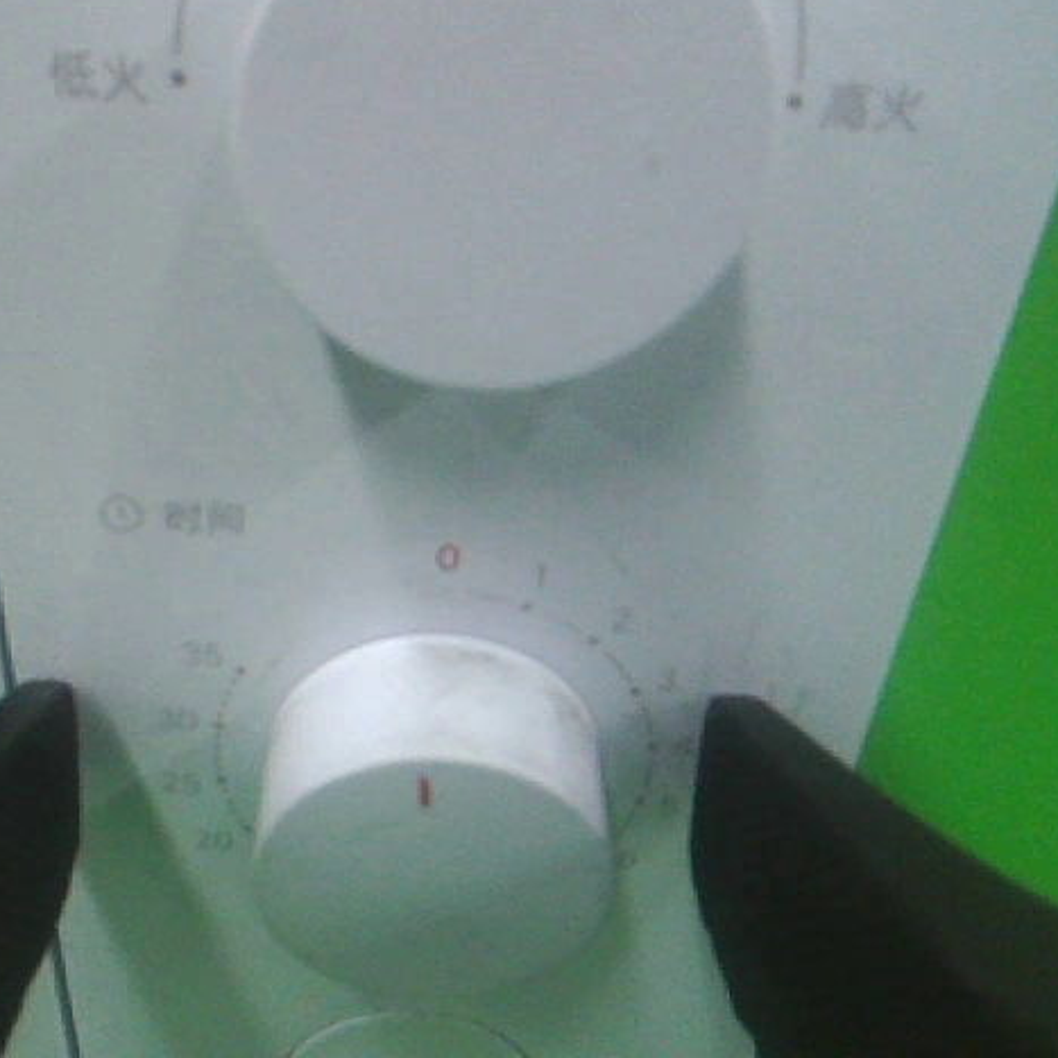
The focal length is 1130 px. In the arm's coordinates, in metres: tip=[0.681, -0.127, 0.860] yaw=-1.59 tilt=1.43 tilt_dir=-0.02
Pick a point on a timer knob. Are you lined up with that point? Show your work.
Timer knob: at (433, 798)
Where the gripper would land if lowered straight down: (401, 766)
Error right in the image ~ 0.002 m
Error up in the image ~ -0.013 m
Image right, in the arm's axes = (cos(yaw), sin(yaw)) = (cos(-1.59), sin(-1.59)) = (-0.019, -1.000)
Image up, in the arm's axes = (-sin(yaw), cos(yaw)) = (1.000, -0.019)
Move = error right * image right + error up * image up = 0.002 * (-0.019, -1.000) + (-0.013) * (1.000, -0.019) = (-0.013, -0.002) m
New position = tip + move = (0.681, -0.127) + (-0.013, -0.002) = (0.668, -0.129) m
Length of the move = sqrt((-0.013)**2 + (-0.002)**2) = 0.013 m
Lined up (within 0.02 m)? 0.013 < 0.02, so yes
